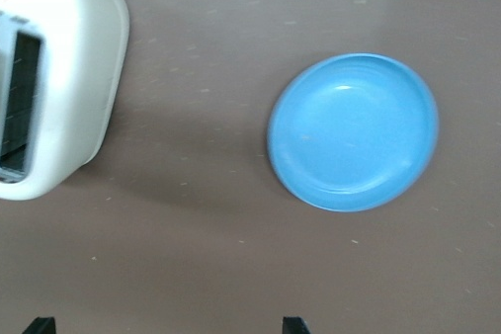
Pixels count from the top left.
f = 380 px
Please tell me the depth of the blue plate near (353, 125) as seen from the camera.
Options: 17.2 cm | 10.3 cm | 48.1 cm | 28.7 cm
48.1 cm

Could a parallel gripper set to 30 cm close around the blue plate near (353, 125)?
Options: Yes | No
Yes

